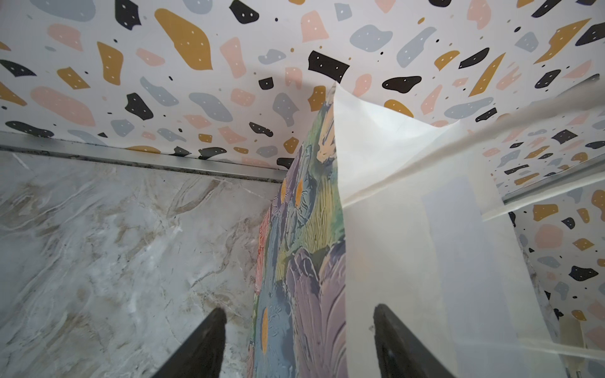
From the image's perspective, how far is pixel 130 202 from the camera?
315 millimetres

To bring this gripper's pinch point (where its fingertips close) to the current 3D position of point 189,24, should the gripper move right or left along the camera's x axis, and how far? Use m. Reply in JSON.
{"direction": "left", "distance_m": 0.111}

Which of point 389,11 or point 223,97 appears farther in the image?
point 223,97

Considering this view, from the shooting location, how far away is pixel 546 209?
56.4 centimetres

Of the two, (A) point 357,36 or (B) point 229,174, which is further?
(B) point 229,174

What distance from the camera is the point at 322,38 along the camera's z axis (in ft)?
0.77

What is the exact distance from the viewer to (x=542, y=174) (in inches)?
20.82

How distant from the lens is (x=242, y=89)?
283mm

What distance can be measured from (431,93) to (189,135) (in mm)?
377

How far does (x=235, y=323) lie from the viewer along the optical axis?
294 millimetres

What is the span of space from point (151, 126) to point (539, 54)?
53.5 centimetres

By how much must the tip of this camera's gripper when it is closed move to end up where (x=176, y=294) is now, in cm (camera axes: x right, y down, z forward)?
(-16.5, 7.0, 19.3)

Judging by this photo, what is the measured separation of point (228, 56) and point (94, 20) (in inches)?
4.86

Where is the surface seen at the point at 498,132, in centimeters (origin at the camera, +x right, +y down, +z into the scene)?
(36.5, -11.5, 38.7)

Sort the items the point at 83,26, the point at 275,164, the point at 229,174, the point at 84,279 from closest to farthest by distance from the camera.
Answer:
the point at 83,26, the point at 84,279, the point at 229,174, the point at 275,164

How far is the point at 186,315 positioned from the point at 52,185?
9.95 inches

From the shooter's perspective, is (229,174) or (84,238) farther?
(229,174)

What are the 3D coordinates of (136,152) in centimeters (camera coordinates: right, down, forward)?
(-27.4, -7.4, 35.8)

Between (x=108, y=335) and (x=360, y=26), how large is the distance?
438mm

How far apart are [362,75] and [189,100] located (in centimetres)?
23.5

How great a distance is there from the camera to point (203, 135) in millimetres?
350

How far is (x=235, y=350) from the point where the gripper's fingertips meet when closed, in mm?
248

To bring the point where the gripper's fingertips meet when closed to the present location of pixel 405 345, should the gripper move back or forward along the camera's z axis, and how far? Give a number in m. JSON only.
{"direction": "back", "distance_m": 0.025}

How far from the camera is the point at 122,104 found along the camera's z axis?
0.29 m

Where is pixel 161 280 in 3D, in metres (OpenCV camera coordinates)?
(-0.187, 0.102, 0.289)

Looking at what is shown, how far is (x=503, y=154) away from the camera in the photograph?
449 millimetres

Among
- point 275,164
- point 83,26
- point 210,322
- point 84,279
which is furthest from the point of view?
point 275,164
